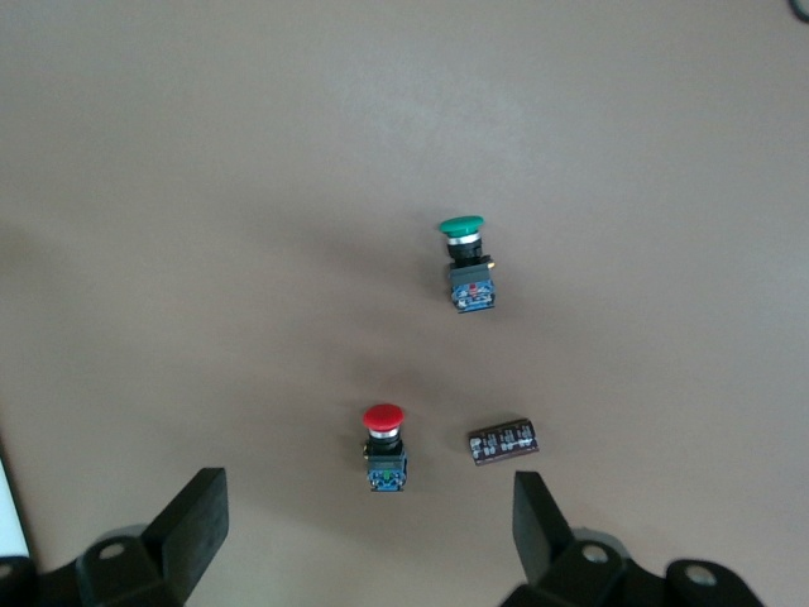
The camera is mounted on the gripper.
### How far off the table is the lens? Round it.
17 in

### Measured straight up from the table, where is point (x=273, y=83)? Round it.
0 in

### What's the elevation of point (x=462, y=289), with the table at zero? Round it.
1 in

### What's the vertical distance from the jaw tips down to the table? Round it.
12 in

